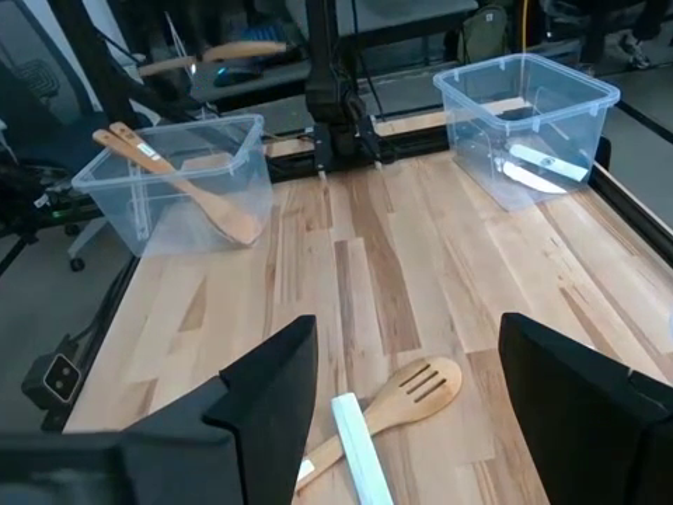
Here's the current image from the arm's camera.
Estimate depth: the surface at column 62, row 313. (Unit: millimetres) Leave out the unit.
2106
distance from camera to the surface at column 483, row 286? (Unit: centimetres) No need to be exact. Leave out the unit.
56
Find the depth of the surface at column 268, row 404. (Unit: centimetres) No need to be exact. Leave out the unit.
7
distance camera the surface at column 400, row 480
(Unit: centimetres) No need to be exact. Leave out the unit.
40
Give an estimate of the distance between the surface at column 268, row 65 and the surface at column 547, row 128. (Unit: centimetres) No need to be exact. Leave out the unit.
91
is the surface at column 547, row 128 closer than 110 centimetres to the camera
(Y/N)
Y
